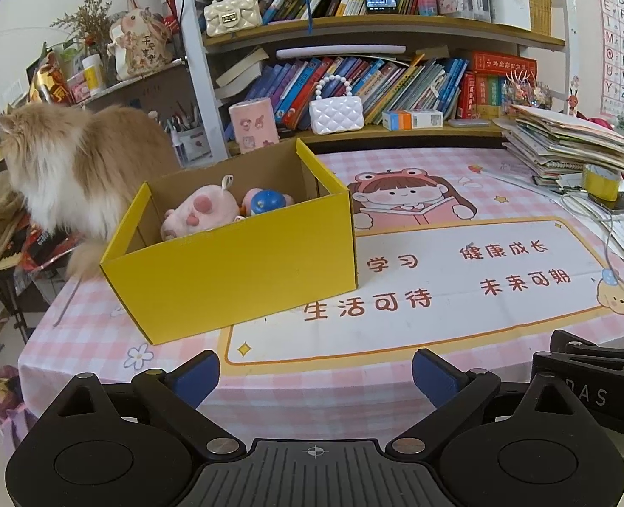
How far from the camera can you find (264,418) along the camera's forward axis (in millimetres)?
280

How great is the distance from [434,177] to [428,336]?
0.388m

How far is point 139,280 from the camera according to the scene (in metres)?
0.270

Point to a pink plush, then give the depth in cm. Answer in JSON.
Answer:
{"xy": [199, 210], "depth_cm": 36.6}

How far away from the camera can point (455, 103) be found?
2.393 feet

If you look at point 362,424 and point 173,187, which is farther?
point 173,187

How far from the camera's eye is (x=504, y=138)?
2.261 ft

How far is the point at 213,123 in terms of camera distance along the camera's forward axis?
70.8cm

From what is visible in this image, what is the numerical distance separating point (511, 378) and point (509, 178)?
0.447 m

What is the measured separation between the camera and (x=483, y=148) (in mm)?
695

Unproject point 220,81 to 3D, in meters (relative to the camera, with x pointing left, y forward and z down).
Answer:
(0.230, 0.691, -0.435)

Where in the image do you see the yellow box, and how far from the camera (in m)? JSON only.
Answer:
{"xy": [235, 263], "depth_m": 0.288}

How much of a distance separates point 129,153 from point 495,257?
56.5 cm

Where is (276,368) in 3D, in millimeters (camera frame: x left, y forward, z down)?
(34, 280, 106)

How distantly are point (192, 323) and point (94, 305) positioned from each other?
0.221m

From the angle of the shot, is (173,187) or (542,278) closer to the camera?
(542,278)

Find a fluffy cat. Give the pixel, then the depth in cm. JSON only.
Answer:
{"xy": [74, 174], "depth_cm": 38.7}

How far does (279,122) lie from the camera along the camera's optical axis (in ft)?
2.571

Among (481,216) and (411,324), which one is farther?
(481,216)

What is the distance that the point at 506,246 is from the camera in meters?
0.376
